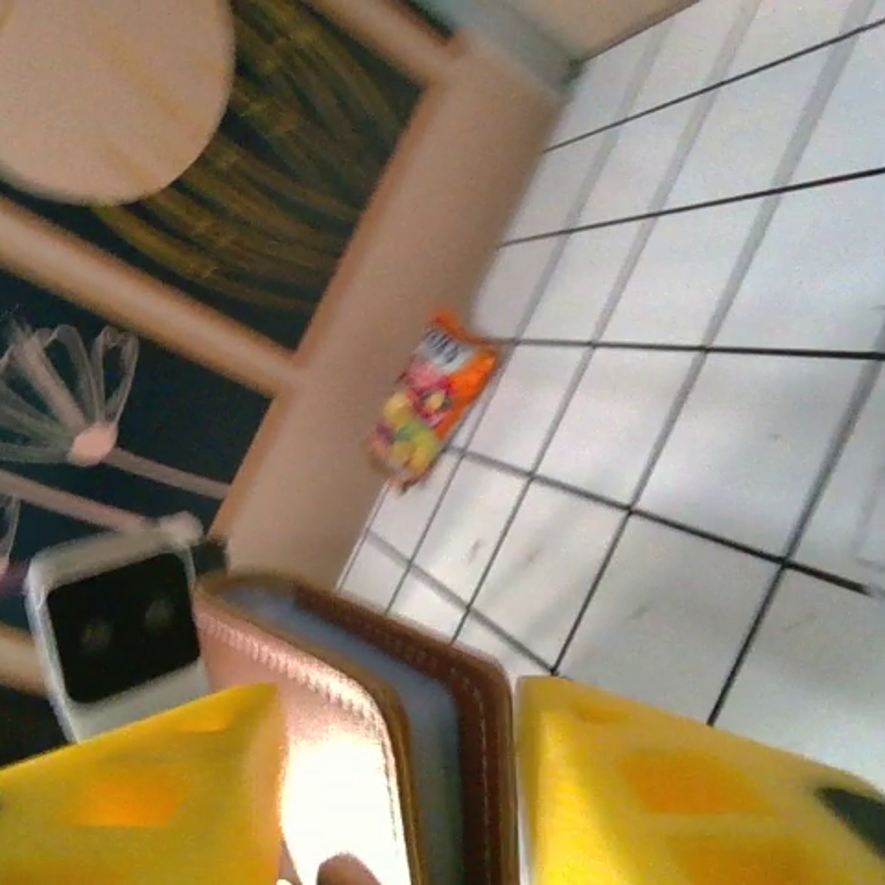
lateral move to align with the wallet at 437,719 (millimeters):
right 5
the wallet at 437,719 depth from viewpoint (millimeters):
97
